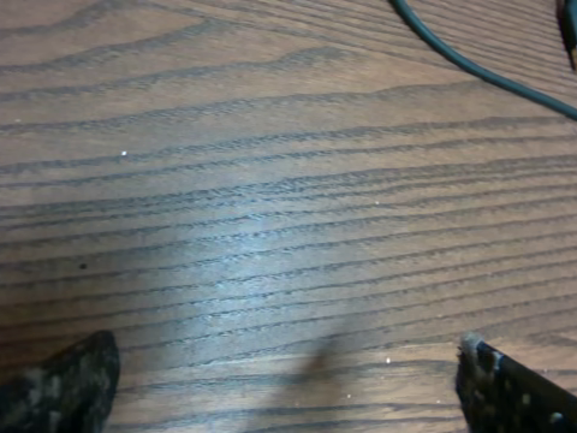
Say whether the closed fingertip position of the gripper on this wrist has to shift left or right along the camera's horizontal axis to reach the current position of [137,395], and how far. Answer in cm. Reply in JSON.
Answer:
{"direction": "left", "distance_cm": 4.3}

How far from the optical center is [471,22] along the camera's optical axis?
192 millimetres

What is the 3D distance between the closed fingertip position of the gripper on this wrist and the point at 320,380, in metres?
0.04

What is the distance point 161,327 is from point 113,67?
85 millimetres

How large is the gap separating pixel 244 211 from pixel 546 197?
0.15 metres

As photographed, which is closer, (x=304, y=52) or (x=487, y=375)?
(x=487, y=375)

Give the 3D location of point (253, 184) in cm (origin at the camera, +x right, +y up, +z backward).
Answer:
(-1.2, 1.1, -13.6)

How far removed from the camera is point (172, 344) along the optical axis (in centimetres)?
11.7

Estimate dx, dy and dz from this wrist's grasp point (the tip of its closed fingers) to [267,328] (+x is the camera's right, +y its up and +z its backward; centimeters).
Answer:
(-0.7, -0.3, -3.2)

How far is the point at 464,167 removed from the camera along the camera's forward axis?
17.1 cm

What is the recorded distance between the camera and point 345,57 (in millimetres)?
161

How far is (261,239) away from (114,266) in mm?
46

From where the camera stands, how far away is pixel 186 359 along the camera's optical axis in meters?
0.12

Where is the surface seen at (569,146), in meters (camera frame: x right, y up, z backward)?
(0.145, 0.036, -0.198)

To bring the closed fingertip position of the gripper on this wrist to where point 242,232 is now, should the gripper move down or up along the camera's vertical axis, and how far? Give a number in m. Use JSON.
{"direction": "up", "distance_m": 0.028}

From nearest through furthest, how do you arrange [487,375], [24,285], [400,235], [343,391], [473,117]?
[487,375] < [24,285] < [343,391] < [400,235] < [473,117]

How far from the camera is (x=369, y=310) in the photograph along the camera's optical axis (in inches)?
5.56

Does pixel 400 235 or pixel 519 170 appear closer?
pixel 400 235

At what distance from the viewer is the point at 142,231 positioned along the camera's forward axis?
0.12 metres

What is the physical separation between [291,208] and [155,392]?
7.2 centimetres

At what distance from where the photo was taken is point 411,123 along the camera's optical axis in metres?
0.17

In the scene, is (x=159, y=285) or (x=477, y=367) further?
(x=159, y=285)

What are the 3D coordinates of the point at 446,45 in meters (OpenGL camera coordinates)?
(0.073, 0.079, -0.179)

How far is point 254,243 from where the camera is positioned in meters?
0.13

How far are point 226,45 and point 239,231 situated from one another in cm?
7.0

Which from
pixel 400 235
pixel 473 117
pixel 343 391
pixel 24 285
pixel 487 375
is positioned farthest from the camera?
pixel 473 117

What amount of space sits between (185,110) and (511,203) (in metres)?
0.15
